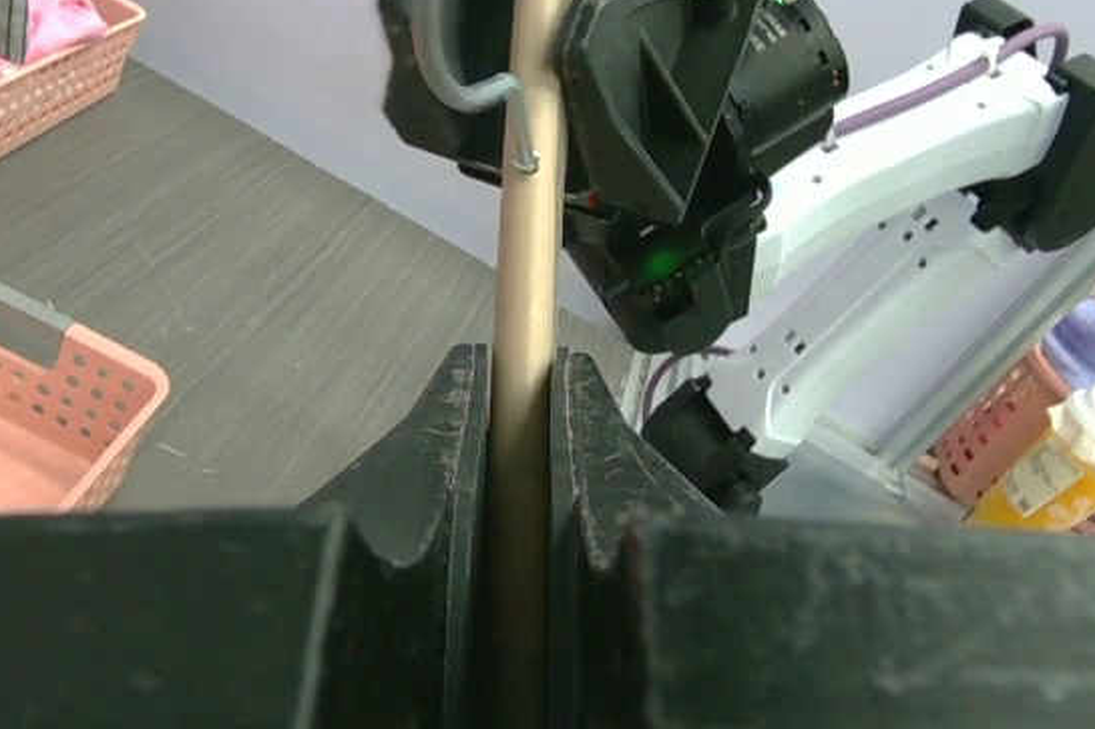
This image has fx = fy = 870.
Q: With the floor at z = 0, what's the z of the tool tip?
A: 359 mm
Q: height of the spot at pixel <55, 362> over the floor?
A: 61 mm
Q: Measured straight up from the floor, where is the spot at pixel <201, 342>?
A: 0 mm
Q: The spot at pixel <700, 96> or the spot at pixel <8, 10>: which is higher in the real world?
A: the spot at pixel <700, 96>
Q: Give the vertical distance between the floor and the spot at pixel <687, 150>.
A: 377 mm
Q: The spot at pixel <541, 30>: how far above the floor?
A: 400 mm
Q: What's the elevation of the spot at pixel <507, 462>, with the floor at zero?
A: 364 mm
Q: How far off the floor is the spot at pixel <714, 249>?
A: 309 mm
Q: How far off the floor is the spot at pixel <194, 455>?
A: 0 mm
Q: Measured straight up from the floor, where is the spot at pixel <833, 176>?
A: 342 mm
